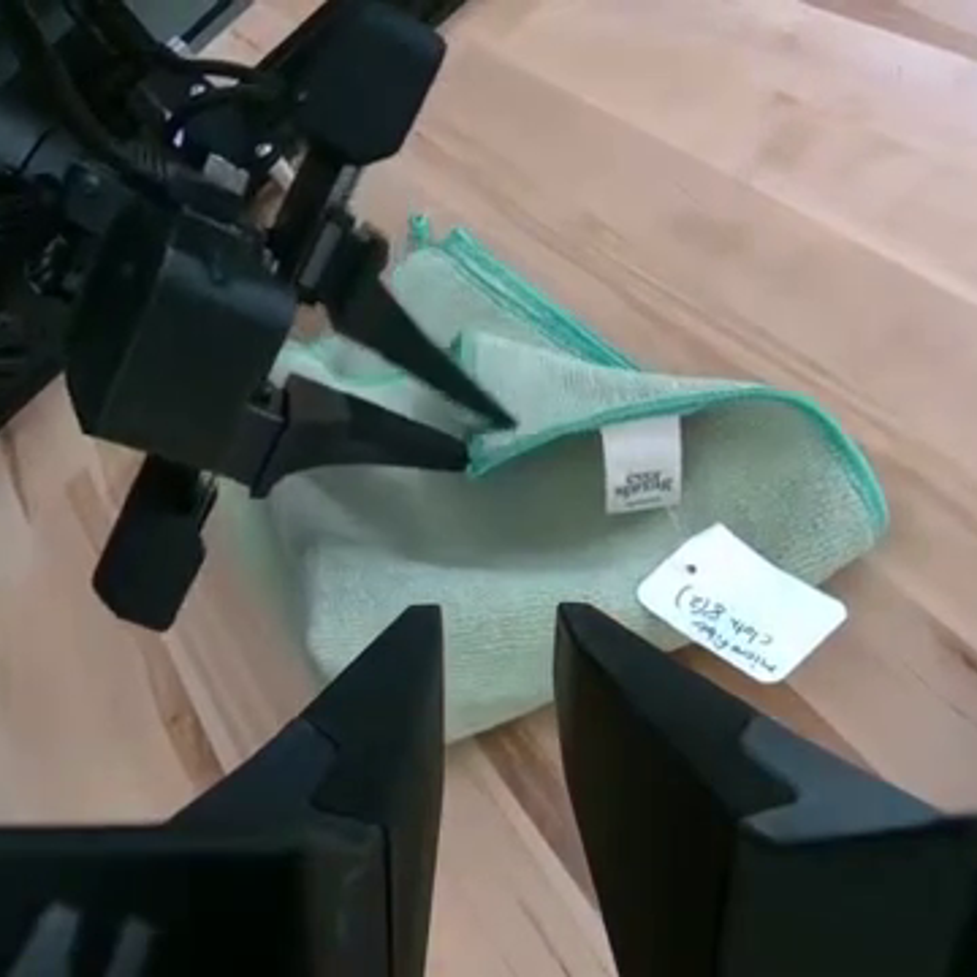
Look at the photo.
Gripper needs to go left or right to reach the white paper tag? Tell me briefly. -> To grasp the white paper tag, the jaws have to slide right.
